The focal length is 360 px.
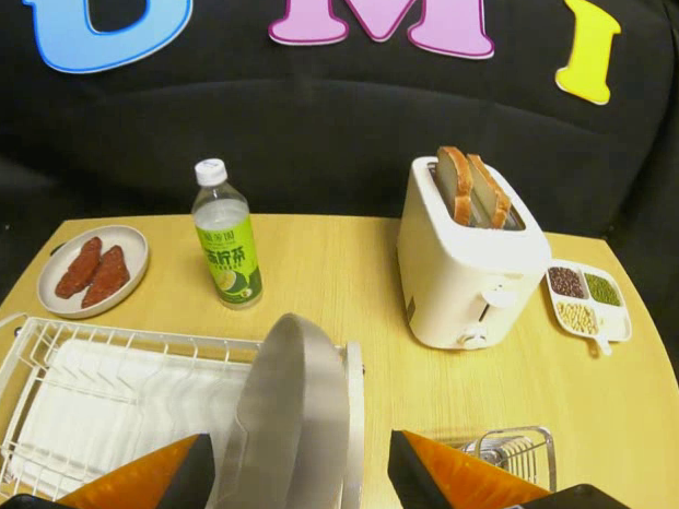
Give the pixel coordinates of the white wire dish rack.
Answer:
[75, 403]

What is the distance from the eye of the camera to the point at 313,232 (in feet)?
1.80

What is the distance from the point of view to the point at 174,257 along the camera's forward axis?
19.47 inches

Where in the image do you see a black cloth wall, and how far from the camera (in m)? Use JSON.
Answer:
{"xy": [294, 131], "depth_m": 0.538}

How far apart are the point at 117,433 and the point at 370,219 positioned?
19.63 inches

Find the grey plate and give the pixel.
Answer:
[283, 447]

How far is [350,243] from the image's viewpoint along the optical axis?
1.748ft

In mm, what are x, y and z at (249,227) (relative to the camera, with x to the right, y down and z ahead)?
(-93, -34, 366)

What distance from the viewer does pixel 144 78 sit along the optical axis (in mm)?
433

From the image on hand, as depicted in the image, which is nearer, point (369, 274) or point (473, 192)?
point (473, 192)

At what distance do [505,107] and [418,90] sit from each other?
158 mm

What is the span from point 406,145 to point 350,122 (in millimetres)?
103

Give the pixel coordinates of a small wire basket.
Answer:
[518,452]

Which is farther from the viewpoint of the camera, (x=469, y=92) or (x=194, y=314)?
(x=469, y=92)

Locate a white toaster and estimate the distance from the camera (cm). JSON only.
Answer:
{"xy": [469, 267], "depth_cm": 29.9}

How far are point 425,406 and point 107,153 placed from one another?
66.9 centimetres

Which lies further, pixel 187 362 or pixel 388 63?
pixel 388 63

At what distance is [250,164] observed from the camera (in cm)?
57.7

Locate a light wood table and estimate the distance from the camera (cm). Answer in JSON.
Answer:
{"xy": [361, 261], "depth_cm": 50.2}

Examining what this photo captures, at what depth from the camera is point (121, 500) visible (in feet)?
0.21

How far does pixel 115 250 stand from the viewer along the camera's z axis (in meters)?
0.48

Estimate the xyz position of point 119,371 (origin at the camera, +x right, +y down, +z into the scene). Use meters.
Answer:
(-0.247, 0.146, 0.327)

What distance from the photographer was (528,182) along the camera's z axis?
62.6 centimetres
